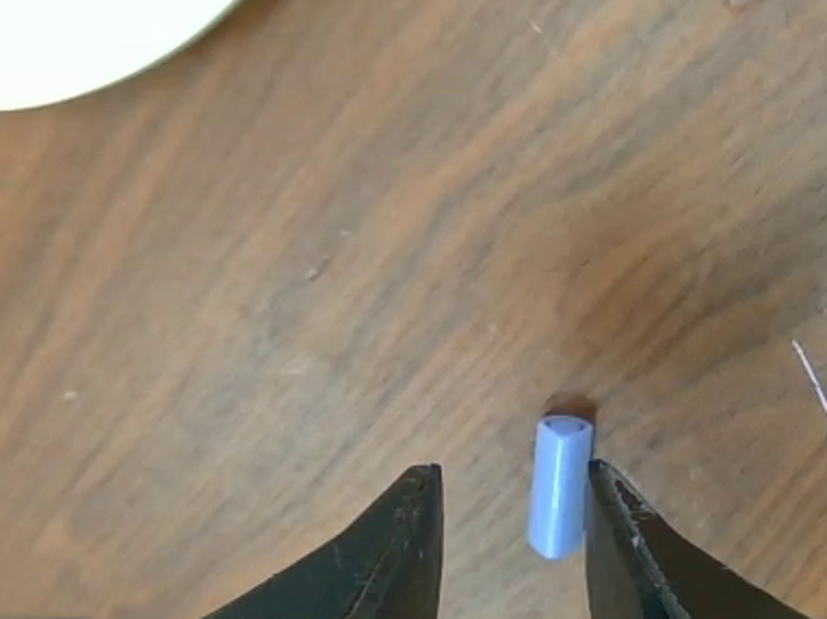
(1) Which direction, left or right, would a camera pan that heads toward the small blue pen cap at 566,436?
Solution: right
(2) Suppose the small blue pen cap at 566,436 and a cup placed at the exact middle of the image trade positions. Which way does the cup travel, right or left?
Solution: right
